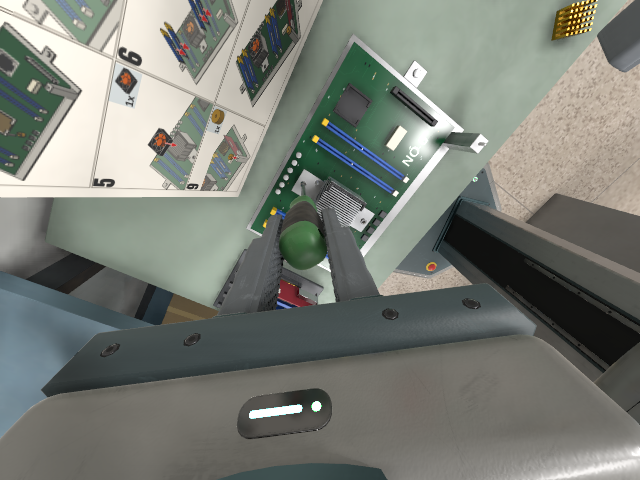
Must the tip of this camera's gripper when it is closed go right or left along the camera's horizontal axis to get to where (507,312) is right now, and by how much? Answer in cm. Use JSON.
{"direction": "right", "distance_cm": 6.6}

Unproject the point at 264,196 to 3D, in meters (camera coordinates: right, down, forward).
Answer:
(-0.085, -0.067, 0.375)

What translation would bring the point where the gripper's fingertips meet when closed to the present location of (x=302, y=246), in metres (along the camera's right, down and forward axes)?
(0.003, 0.017, -0.051)

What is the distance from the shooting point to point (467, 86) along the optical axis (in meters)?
0.331

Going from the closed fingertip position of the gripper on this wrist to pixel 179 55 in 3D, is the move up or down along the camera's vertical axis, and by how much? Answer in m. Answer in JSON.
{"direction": "up", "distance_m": 0.135}

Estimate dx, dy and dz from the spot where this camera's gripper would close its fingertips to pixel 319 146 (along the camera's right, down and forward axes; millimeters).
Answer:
(13, -118, 134)

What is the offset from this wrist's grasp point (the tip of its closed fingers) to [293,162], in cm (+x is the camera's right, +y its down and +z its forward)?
(-2.3, -9.5, 13.3)

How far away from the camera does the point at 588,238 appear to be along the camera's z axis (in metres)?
1.059

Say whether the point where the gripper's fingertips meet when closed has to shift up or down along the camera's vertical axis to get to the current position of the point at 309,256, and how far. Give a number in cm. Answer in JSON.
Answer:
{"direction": "down", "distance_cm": 2.4}

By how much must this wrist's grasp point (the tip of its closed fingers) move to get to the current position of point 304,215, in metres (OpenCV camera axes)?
(0.003, -0.005, -0.032)

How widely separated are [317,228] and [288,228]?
0.065 feet

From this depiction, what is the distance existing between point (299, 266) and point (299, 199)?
88mm

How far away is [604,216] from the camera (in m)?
1.047

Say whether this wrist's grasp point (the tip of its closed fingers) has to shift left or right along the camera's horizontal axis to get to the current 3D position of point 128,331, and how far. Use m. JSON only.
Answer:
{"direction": "left", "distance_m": 0.047}

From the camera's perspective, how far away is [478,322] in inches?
2.57

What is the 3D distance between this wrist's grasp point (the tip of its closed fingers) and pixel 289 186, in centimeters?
17.2

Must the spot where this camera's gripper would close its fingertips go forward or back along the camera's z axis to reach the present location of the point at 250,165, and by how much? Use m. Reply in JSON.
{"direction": "forward", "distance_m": 0.142}

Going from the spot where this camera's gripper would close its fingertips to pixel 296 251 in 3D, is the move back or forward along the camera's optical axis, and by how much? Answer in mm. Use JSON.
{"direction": "back", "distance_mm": 50}

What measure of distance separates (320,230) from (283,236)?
0.090 ft

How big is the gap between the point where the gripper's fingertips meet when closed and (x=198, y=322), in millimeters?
138
